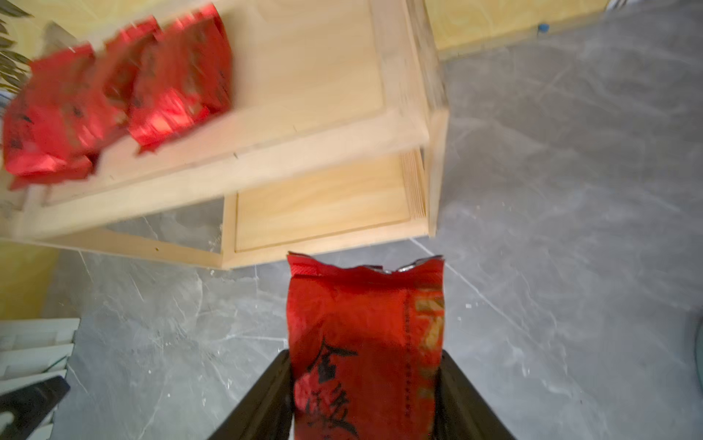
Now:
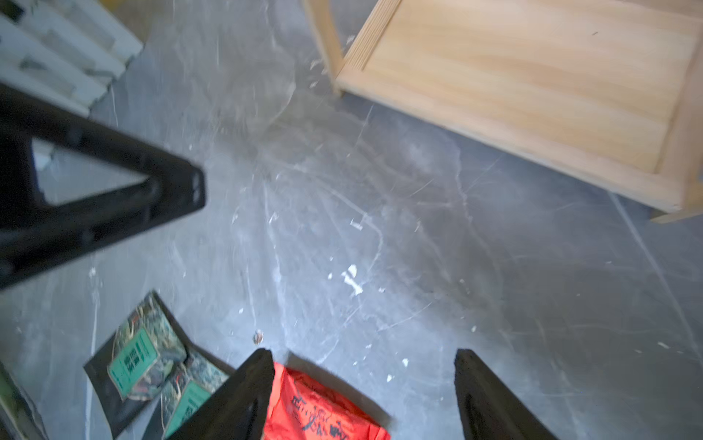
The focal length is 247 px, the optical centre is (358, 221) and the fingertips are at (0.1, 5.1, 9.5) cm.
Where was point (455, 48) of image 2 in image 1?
[281, 204]
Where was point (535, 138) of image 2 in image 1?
[346, 234]
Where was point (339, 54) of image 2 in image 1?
[214, 256]
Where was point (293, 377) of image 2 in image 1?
out of view
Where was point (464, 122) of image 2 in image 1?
[305, 250]
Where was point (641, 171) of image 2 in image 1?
[403, 222]
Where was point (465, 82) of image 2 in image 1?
[296, 223]
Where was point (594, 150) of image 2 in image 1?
[376, 223]
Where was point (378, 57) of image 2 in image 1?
[240, 237]
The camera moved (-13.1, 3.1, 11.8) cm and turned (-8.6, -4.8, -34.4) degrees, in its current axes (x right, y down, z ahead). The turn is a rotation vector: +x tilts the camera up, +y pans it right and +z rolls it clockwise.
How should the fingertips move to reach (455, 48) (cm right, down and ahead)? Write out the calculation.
Same point in image 1: (281, 204)
Lens distortion: small
Corrected for the turn = (281, 204) rotated by (8.6, 4.8, 34.4) degrees = (334, 133)
Shift in x = 334 − 455 = -121 px
Pixels from centre = 334 − 358 = -24 px
Depth = (focal length × move right − pixels from centre × move ahead) / shift = (247 × (-13.1) − (-24) × 11.8) / (-121) = (-3235.7 − (-283.2)) / (-121) = -2952.5 / (-121) = 24.4 cm
Right of the camera ≈ 9.6 cm
Down from the camera ≈ -15.9 cm
From the fingertips = (right, down, depth) − fingertips = (9.6, -15.9, 24.4) − (0.1, 5.1, 9.5) = (9.5, -21.0, 14.9) cm
Would the fingertips close on that exact spot? no
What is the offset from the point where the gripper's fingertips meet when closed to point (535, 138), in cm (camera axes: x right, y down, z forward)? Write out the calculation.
Same point in image 1: (346, 234)
Lens distortion: small
Corrected for the turn = (346, 234) rotated by (8.6, 4.8, 34.4) degrees = (371, 196)
Shift in x = 371 − 535 = -164 px
Pixels from centre = 371 − 358 = 13 px
Depth = (focal length × move right − pixels from centre × move ahead) / shift = (247 × (-13.1) − 13 × 11.8) / (-164) = (-3235.7 − 153.4) / (-164) = -3389.1 / (-164) = 20.7 cm
Right of the camera ≈ 14.7 cm
Down from the camera ≈ -6.5 cm
From the fingertips = (right, down, depth) − fingertips = (14.7, -6.5, 20.7) − (0.1, 5.1, 9.5) = (14.6, -11.6, 11.2) cm
Would the fingertips close on that exact spot? no
